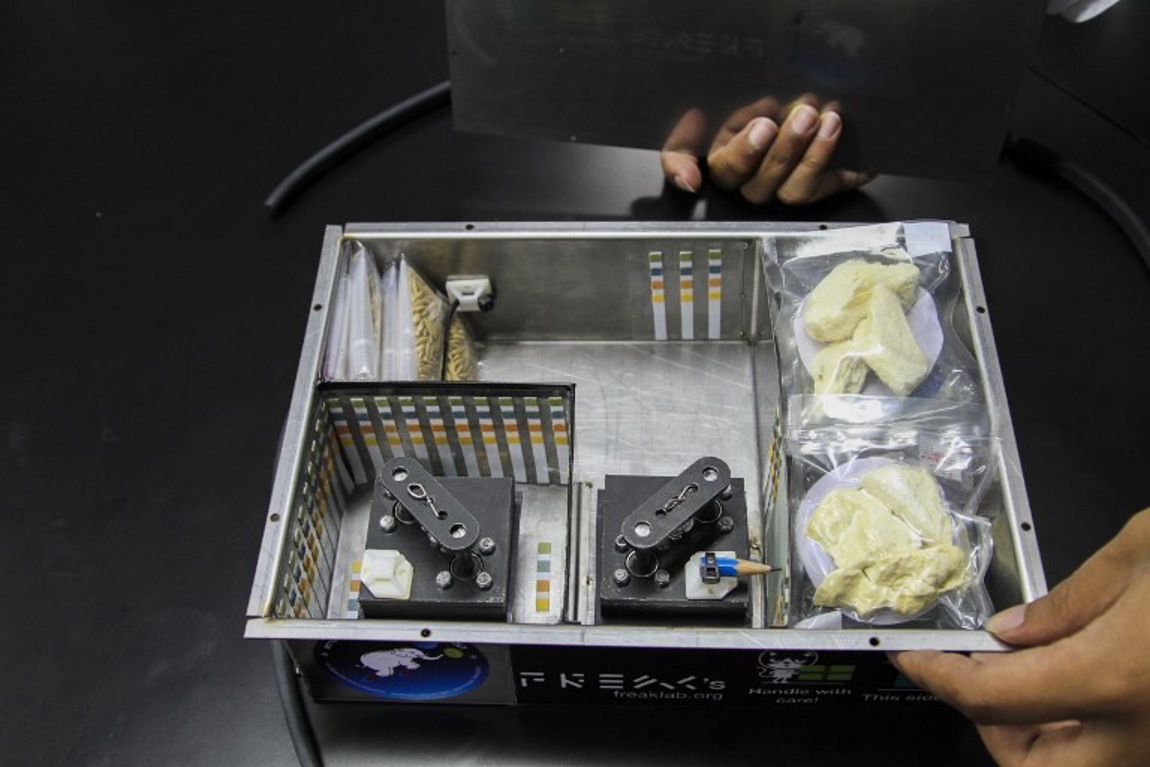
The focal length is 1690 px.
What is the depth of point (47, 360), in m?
0.866
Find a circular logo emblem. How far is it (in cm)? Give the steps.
Pixel: (405, 668)
Edges: (316, 661), (485, 674)
Size in pixels = sqrt((485 - 316)^2 + (674 - 661)^2) = 169 px
True size ≈ 7.0 cm
Distance from the camera = focal length * true size / size in pixels = 1690 * 7.0 / 169 = 70.0 cm
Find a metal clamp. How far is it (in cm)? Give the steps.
Pixel: (676, 504)
Edges: (626, 543), (726, 465)
Size in pixels = sqrt((726 - 626)^2 + (543 - 465)^2) = 127 px
True size ≈ 5.2 cm
Distance from the camera = focal length * true size / size in pixels = 1690 * 5.2 / 127 = 69.2 cm
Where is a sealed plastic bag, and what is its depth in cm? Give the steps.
Pixel: (891, 513)
Edges: (882, 399), (900, 623)
Size in pixels = sqrt((900 - 882)^2 + (623 - 399)^2) = 225 px
True size ≈ 9.4 cm
Distance from the camera = focal length * true size / size in pixels = 1690 * 9.4 / 225 = 70.6 cm
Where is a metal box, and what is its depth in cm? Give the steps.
Pixel: (575, 432)
Edges: (276, 498), (1012, 438)
Size in pixels = sqrt((1012 - 276)^2 + (498 - 438)^2) = 738 px
True size ≈ 33.8 cm
Distance from the camera = focal length * true size / size in pixels = 1690 * 33.8 / 738 = 77.4 cm
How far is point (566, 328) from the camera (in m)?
0.846
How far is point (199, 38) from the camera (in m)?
0.993
